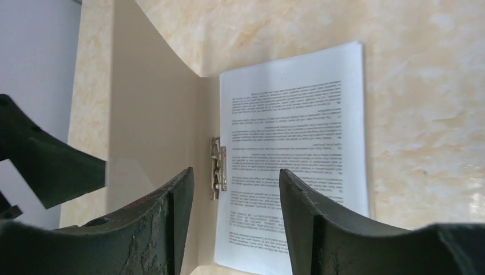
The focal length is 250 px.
distance camera to the files at (291, 125) ... 34 centimetres
lateral correction for the files at (291, 125) ... right
